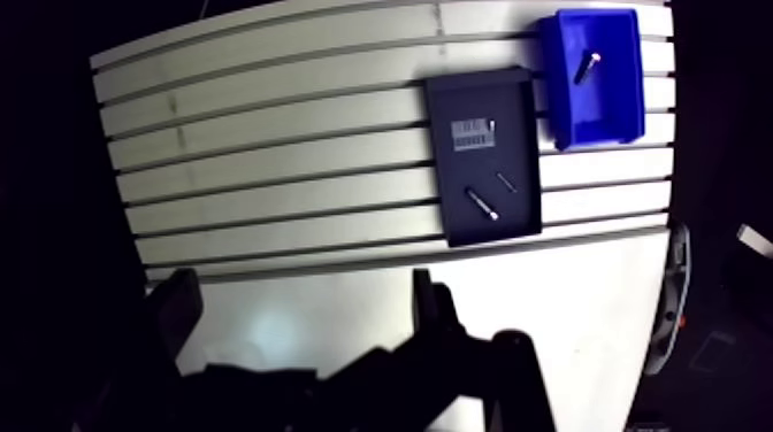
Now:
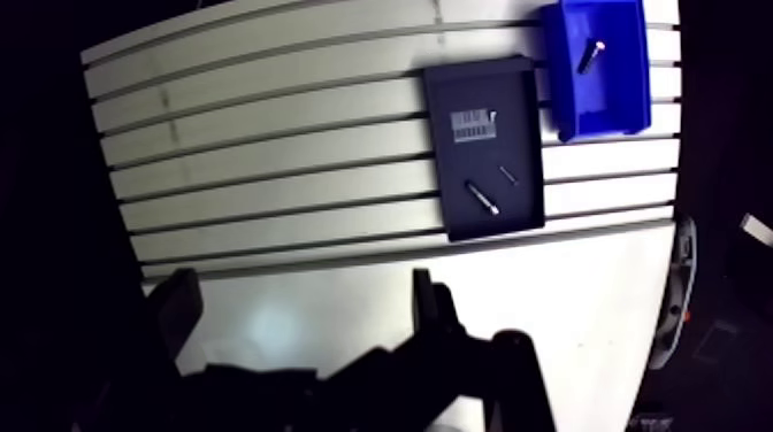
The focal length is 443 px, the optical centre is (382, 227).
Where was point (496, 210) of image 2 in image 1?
[495, 216]
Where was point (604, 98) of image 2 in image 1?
[600, 108]
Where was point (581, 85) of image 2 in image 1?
[577, 96]
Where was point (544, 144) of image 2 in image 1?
[541, 152]
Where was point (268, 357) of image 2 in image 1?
[269, 359]
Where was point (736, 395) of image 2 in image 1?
[733, 405]
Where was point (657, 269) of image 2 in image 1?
[652, 275]
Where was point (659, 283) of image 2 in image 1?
[654, 288]
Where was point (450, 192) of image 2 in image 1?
[450, 199]
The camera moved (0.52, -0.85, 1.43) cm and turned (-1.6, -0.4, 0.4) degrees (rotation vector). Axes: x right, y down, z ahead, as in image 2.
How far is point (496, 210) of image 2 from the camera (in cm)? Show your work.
Match in image 1: (495, 216)
Lens distortion: small
Without the rotation = (495, 216) rotated by (1.6, 0.4, -0.4) degrees = (498, 203)
Parallax in y = 203 − 210 = -7 px, too small to triangulate
Estimated depth ≈ 52.8 cm
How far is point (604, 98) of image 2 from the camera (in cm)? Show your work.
Match in image 1: (600, 108)
Lens distortion: too large to triangulate
Estimated depth ≈ 48.4 cm
